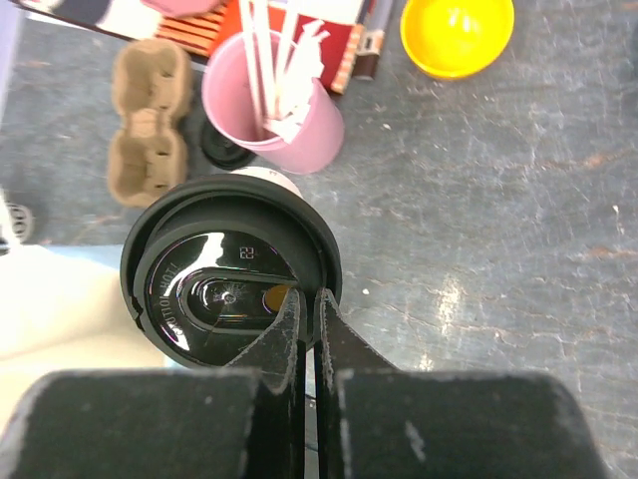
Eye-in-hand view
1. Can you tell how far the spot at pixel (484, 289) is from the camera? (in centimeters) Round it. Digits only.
45
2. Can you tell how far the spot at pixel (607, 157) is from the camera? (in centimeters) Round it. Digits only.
42
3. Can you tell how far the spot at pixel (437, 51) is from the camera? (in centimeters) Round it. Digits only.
44
